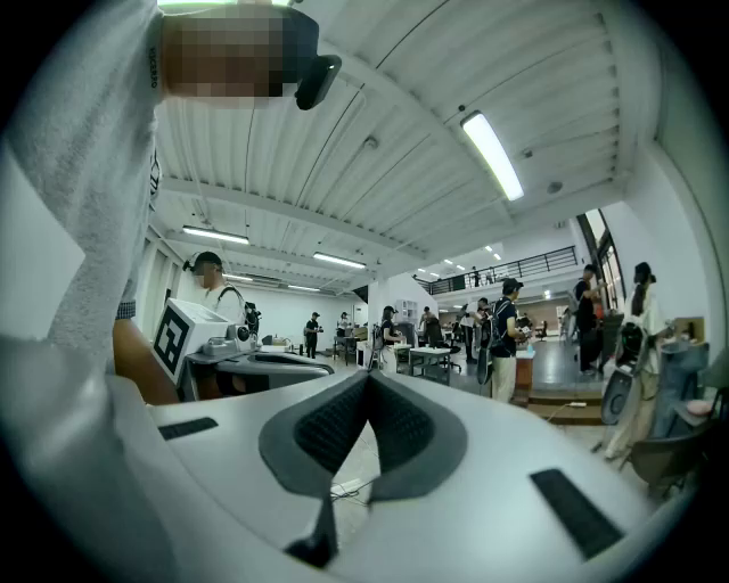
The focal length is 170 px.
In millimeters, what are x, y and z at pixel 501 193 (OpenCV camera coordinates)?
(1656, -1154, 1666)

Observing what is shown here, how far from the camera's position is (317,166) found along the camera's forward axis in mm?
1550

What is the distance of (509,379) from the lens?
152.5cm

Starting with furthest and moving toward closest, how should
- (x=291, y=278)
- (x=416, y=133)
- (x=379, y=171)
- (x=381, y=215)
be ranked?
(x=291, y=278)
(x=381, y=215)
(x=379, y=171)
(x=416, y=133)

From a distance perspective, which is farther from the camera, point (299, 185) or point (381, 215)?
point (381, 215)

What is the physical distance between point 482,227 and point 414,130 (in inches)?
81.47

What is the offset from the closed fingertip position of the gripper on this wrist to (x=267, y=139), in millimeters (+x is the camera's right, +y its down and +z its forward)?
(-923, -1397, 1046)

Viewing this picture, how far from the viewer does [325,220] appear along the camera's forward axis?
7.835 ft

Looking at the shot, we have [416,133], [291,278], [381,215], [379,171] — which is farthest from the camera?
[291,278]

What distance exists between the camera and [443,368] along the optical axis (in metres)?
2.902

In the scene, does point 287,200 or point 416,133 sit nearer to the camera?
point 416,133

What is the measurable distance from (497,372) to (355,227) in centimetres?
282.9

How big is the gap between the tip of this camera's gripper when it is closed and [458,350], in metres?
3.806

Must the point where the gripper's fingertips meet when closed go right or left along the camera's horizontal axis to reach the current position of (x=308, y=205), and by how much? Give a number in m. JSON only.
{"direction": "left", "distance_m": 0.820}

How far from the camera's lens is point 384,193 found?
1961mm

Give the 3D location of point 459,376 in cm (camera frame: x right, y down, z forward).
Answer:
(164.5, 164.1, 268.7)

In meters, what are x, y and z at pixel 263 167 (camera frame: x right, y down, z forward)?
(-1.127, -1.268, 1.466)

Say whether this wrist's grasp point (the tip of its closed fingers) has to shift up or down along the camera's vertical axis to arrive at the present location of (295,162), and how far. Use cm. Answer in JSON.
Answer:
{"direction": "up", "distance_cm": 131.8}

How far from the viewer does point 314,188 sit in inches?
73.27

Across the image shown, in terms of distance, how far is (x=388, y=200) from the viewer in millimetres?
2101

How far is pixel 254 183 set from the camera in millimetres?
1667

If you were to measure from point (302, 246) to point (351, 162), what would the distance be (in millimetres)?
2224

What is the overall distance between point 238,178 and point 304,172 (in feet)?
2.717

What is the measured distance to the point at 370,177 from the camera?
67.53 inches

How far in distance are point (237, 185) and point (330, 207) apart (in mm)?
1253

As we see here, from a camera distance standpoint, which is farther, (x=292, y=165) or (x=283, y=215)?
(x=283, y=215)

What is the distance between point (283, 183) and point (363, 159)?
3.263 feet
